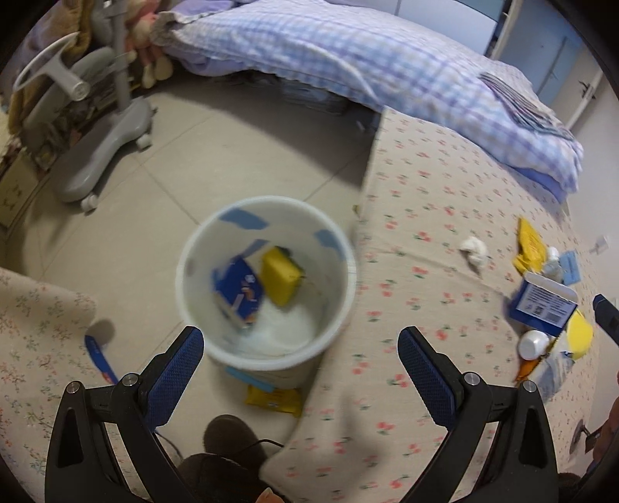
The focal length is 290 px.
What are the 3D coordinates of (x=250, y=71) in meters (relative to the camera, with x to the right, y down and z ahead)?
(-0.255, -0.920, 0.862)

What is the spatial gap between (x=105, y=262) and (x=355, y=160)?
83.7 centimetres

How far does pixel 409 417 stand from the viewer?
0.169 metres

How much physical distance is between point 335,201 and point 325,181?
0.075 m

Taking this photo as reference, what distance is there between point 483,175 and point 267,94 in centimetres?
92.4

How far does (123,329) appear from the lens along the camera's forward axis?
18.23 inches

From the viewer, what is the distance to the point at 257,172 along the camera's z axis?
0.667m

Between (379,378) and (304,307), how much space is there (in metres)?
0.225

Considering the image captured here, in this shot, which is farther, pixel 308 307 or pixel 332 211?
pixel 332 211

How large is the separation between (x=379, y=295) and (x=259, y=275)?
0.689ft

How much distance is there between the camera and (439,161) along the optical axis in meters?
0.302

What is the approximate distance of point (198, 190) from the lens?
62.9 cm

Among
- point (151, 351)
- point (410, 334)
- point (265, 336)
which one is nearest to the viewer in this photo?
point (410, 334)

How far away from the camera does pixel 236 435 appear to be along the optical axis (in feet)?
1.199

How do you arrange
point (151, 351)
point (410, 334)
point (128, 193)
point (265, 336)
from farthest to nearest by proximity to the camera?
point (128, 193) → point (151, 351) → point (265, 336) → point (410, 334)

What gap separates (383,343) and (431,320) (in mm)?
56

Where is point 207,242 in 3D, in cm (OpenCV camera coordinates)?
(-11.1, -2.2, 26.2)

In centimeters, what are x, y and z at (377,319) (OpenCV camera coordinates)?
(6.9, 5.3, 21.1)

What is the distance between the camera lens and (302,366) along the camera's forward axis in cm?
36.2

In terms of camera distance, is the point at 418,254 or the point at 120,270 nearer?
the point at 418,254

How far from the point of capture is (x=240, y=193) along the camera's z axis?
0.633m

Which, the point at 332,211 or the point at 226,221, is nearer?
the point at 226,221

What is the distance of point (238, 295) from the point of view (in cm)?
33.1
